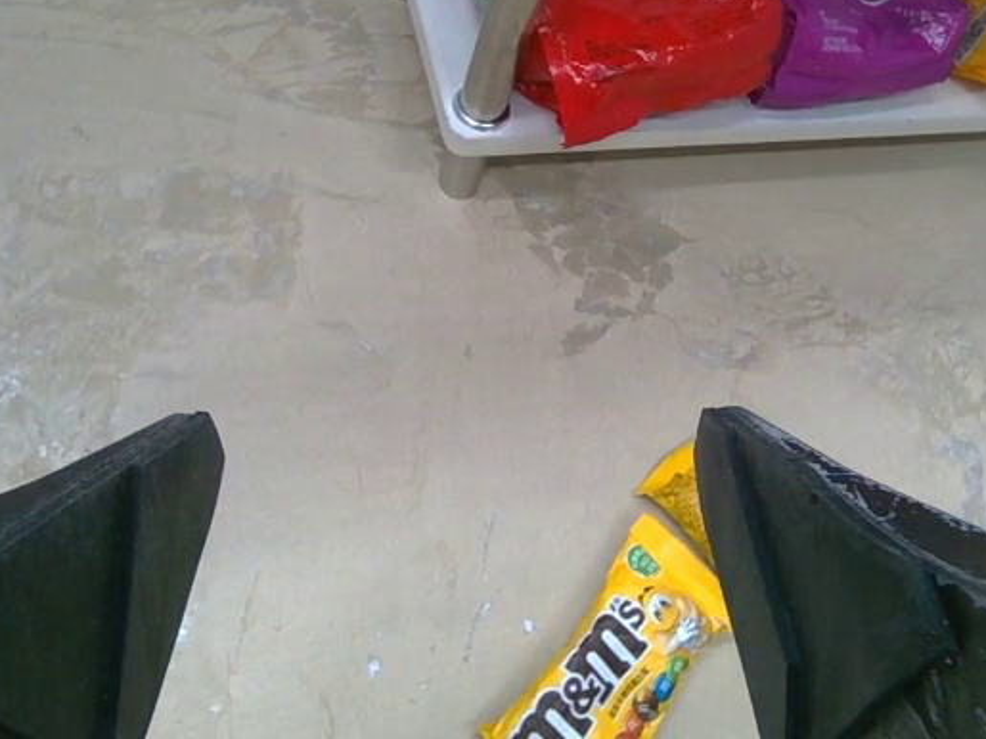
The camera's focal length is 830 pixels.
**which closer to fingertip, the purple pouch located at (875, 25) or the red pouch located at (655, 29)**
In the comparison of the purple pouch located at (875, 25) and the red pouch located at (655, 29), the gripper's nearest is the red pouch.

